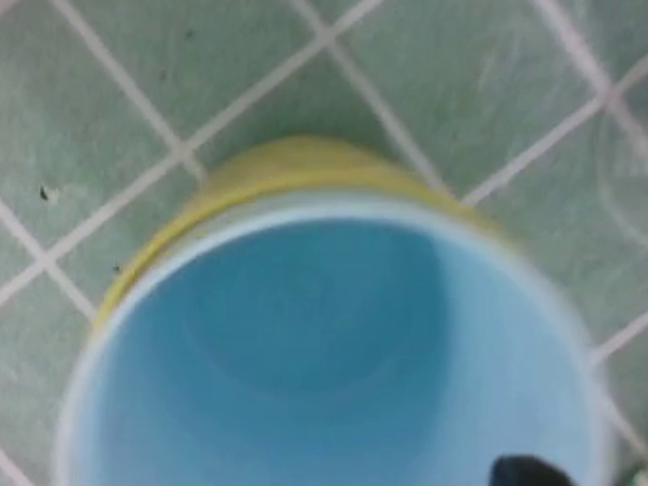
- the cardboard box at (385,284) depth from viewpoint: cardboard box not visible
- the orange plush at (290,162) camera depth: orange plush not found
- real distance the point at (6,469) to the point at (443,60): 145 mm
